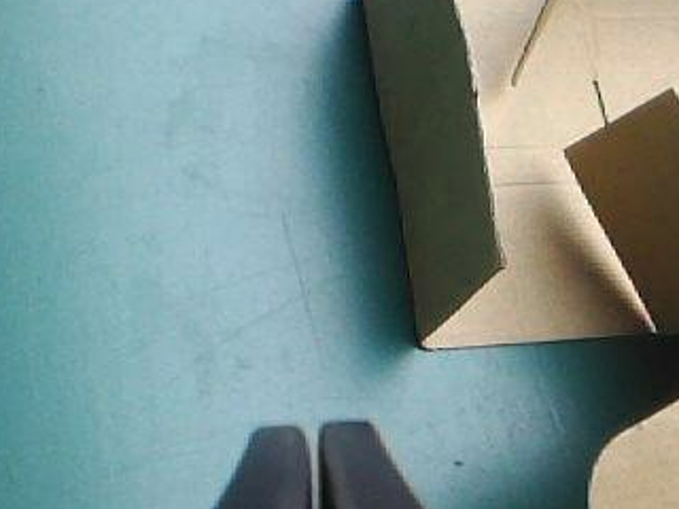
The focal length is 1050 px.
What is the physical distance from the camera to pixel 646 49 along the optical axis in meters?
0.477

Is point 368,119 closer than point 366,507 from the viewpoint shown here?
No

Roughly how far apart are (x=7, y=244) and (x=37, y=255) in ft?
0.040

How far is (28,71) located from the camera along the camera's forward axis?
1.399 ft

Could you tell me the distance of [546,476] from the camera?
1.366 ft

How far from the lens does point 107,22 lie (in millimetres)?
442

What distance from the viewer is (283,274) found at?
1.390ft

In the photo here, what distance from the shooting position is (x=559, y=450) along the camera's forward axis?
16.59 inches

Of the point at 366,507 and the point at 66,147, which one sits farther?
the point at 66,147

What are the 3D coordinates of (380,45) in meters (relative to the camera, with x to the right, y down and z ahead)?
(0.017, -0.088, 0.440)

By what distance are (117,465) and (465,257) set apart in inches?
5.78

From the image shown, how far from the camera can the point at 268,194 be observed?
433 millimetres

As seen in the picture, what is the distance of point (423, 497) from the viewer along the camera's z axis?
0.404 m

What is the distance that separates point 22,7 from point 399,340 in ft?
0.689

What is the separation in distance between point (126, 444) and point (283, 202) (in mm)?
117

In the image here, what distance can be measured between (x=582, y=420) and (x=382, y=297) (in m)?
0.093

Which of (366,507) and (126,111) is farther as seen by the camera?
(126,111)

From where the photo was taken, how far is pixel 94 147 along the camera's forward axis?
1.385ft

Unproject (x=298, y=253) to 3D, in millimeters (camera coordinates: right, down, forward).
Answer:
(-17, 0, 428)

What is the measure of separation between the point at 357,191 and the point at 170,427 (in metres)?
0.126

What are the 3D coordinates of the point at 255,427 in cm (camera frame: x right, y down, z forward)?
(-3.2, 6.5, 39.7)
